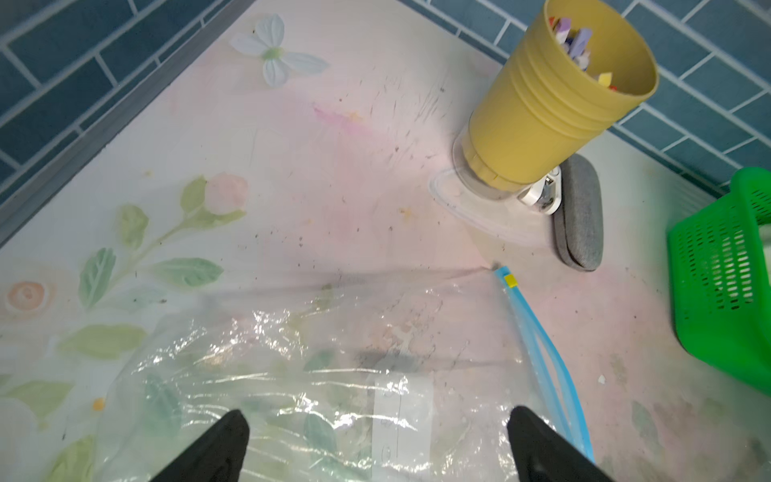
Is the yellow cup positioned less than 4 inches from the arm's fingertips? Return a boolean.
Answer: False
